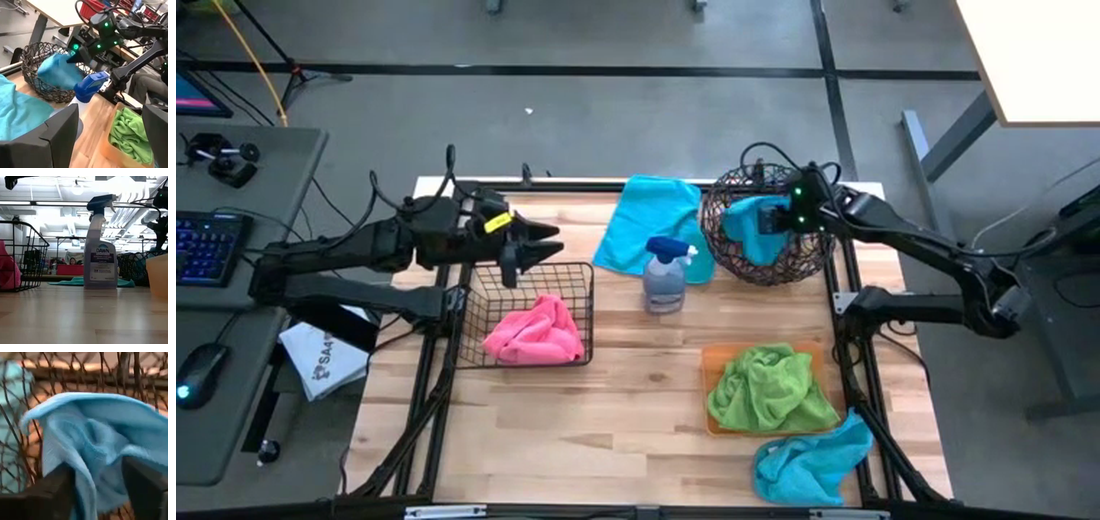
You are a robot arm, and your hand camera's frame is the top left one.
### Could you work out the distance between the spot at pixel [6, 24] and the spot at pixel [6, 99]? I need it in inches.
roughly 110.3 in

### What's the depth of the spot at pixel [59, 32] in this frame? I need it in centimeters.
roughly 370.8 cm

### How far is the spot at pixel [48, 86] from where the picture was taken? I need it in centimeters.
roughly 53.2 cm

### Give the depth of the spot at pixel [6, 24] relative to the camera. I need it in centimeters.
roughly 279.9 cm

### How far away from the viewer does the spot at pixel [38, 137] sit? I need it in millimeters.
roughly 61 mm

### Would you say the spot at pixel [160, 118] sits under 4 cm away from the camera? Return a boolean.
false

